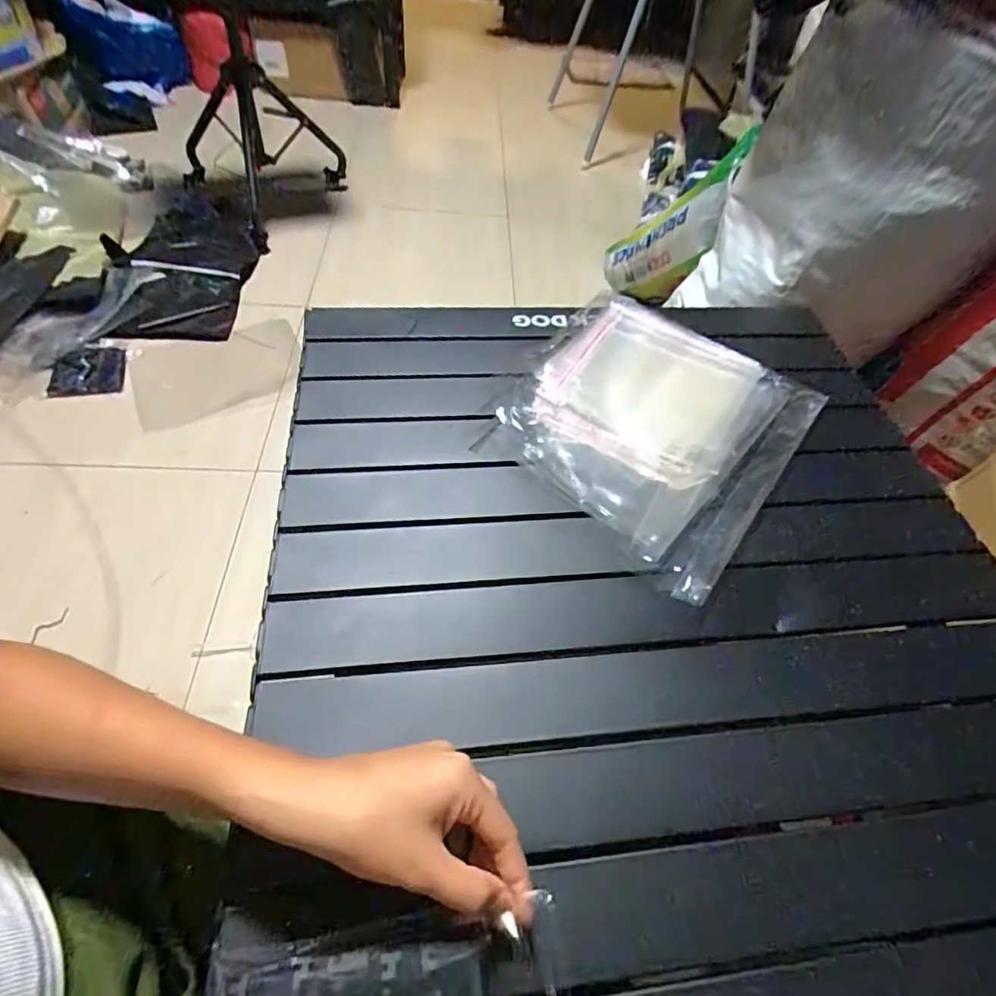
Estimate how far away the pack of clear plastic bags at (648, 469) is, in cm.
51.7
